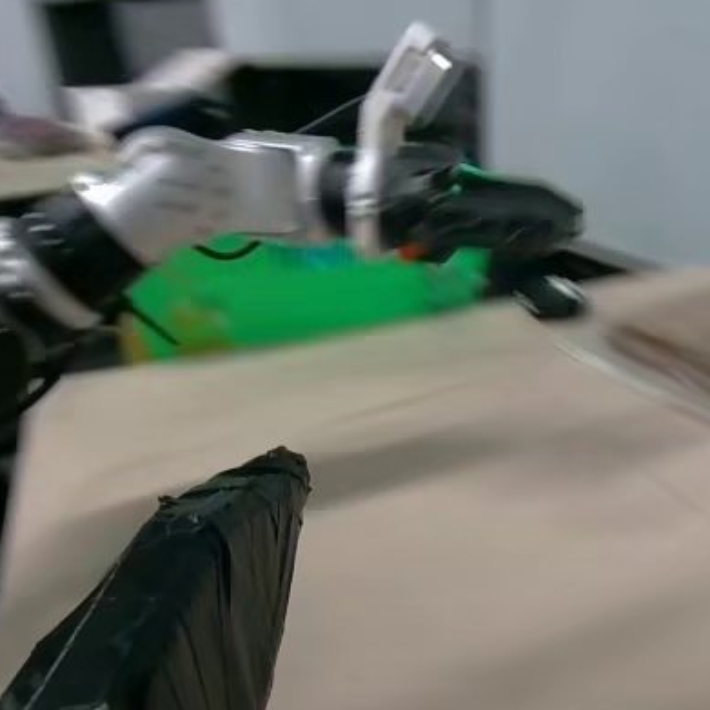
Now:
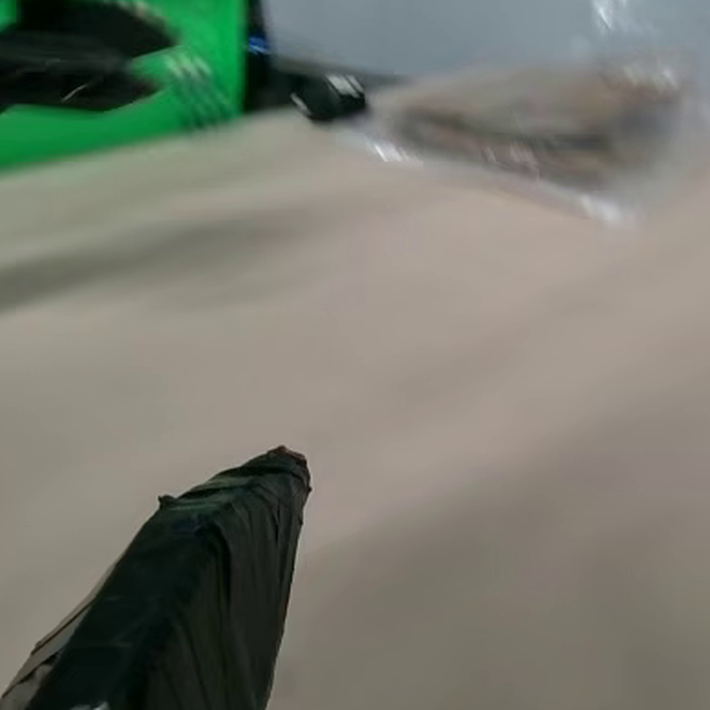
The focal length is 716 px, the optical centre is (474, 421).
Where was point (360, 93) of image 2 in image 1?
[583, 297]
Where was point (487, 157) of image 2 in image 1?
[693, 384]
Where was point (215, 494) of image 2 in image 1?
on the gripper
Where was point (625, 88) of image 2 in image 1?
out of view
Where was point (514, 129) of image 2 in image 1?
out of view
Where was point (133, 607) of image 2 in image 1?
on the gripper
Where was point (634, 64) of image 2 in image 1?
out of view
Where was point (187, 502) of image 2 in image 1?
on the gripper
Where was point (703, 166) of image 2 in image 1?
out of view
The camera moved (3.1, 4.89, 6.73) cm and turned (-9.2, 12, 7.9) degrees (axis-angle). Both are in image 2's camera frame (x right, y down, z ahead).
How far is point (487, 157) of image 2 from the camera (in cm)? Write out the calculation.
Same point in image 1: (693, 384)
Lens distortion: small
With the camera's turn undone = (693, 384) rotated by (9.2, -12, -7.9) degrees = (525, 251)
Parallax in y = 251 − 157 = 94 px
Pixels from centre = 251 − 421 = -170 px
Depth = (focal length × move down − pixels from centre × move ahead) ÷ parallax = (716 × 4.89 − (-170) × 6.73) ÷ 94 = (3501.24 − (-1144.1)) ÷ 94 = 4645.34 ÷ 94 = 49.4 cm
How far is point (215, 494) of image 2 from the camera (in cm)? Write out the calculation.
Same point in image 1: it moves with the camera, so can't triangulate
Depth by eye ≈ 8.0 cm
